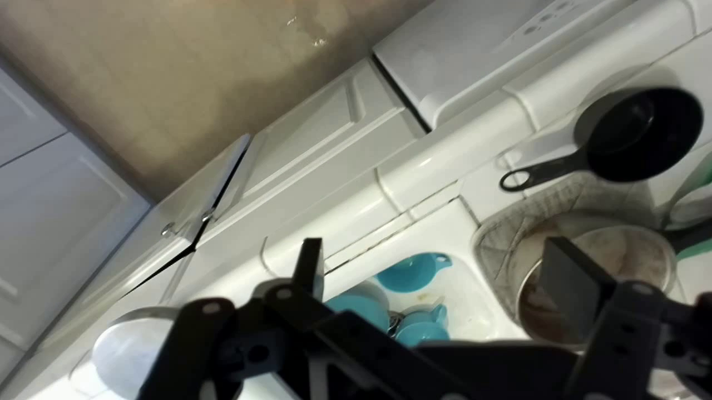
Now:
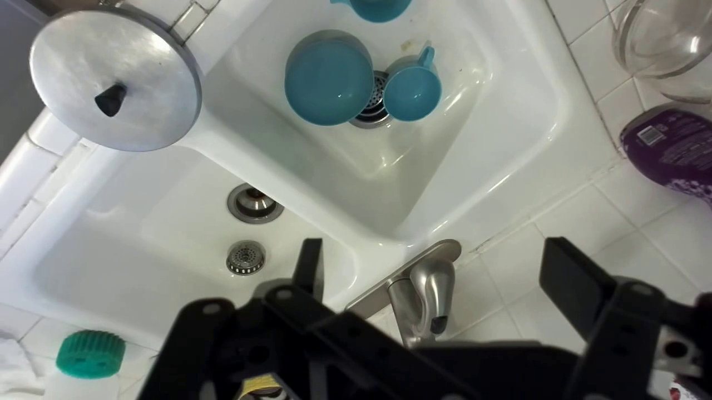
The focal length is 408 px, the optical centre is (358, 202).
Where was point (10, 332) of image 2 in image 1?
out of view
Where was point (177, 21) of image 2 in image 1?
hidden
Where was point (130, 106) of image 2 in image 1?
hidden
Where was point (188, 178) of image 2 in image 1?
hidden
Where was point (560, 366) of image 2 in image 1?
on the gripper
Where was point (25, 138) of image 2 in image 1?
[64, 380]
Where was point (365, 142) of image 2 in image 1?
hidden
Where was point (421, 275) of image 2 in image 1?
out of view
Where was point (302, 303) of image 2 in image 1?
on the gripper
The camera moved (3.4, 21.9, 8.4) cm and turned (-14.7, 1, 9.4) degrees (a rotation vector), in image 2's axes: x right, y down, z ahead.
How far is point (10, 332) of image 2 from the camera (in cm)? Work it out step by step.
In image 1: out of view, so can't triangulate
Estimated depth: about 65.6 cm
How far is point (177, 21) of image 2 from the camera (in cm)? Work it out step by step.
In image 1: hidden, so can't triangulate
Estimated depth: about 41.1 cm
